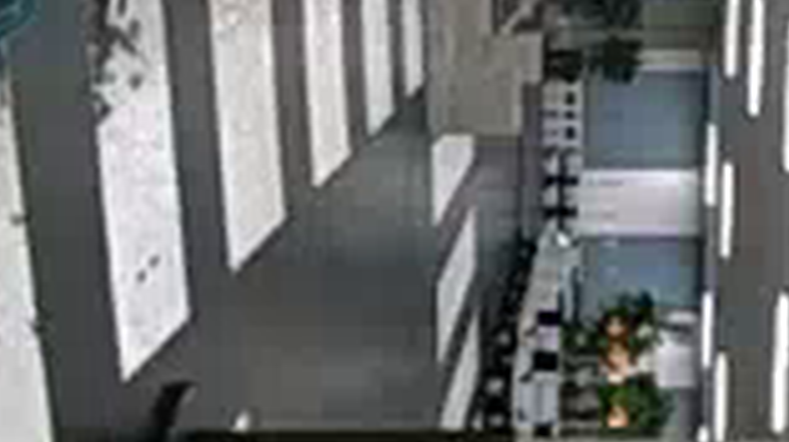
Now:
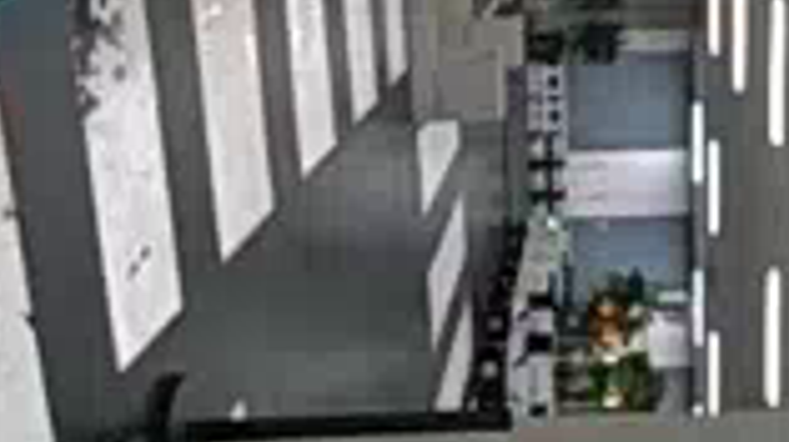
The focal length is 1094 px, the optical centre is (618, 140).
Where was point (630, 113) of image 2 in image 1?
[646, 131]
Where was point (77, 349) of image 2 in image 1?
[82, 353]
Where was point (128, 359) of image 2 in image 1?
[132, 367]
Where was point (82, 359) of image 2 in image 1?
[87, 363]
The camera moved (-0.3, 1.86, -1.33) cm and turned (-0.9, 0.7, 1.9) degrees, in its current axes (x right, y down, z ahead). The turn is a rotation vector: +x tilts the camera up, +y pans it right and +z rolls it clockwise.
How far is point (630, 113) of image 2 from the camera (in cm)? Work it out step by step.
In image 1: (646, 131)
Lens distortion: small
With the camera's turn undone = (646, 131) rotated by (0.9, -0.7, -1.9) degrees = (632, 113)
Disparity in x = 632 − 630 = 2 px, too small to triangulate
Depth ≈ 1460.6 cm
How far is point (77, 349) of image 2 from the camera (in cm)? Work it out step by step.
In image 1: (82, 353)
Lens distortion: small
With the camera's turn undone = (82, 353) rotated by (0.9, -0.7, -1.9) degrees = (74, 354)
Disparity in y = 354 − 349 = 5 px, too small to triangulate
Depth ≈ 236.0 cm
